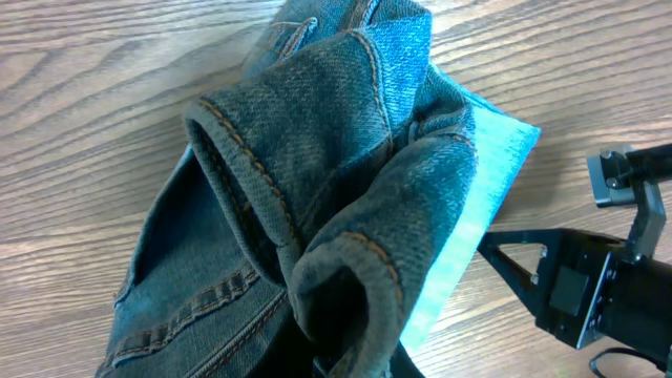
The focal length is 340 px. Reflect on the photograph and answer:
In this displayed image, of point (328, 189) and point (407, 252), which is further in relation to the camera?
point (328, 189)

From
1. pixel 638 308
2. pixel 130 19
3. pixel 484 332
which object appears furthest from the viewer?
pixel 484 332

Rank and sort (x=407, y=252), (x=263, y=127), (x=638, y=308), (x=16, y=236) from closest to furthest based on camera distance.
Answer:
(x=407, y=252), (x=263, y=127), (x=638, y=308), (x=16, y=236)

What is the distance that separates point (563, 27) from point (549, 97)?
0.175 ft

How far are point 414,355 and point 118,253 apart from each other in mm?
297

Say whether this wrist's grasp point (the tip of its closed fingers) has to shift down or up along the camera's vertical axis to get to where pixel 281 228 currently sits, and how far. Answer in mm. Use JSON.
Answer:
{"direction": "up", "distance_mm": 22}

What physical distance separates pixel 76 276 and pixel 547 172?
41.1 centimetres

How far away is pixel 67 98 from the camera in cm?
22.8

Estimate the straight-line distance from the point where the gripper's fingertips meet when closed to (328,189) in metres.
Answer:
0.04

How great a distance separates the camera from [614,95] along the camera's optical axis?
295mm

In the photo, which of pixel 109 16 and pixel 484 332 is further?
pixel 484 332

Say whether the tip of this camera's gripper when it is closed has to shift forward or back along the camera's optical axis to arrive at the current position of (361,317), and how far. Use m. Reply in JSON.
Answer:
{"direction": "back", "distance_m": 0.019}

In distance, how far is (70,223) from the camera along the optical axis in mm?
254

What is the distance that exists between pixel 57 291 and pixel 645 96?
52.6 centimetres

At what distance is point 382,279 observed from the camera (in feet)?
0.25

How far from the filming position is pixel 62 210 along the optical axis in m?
0.25

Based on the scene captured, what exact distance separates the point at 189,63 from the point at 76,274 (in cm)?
19.0

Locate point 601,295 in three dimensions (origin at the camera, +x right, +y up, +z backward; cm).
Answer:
(16.1, -6.5, -20.6)

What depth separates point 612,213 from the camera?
33.9cm

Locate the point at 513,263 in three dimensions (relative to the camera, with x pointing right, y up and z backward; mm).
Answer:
(142, -59, -272)

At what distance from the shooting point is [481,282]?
1.115ft

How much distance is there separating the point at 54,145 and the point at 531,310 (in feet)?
1.16

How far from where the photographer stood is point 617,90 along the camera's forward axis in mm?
294

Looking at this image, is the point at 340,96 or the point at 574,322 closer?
the point at 340,96

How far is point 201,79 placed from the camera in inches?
9.35

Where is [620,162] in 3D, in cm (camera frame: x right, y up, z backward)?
(17.9, 1.8, -21.3)

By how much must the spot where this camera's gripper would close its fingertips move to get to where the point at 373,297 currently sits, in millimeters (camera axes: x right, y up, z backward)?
(9, 10, 20)
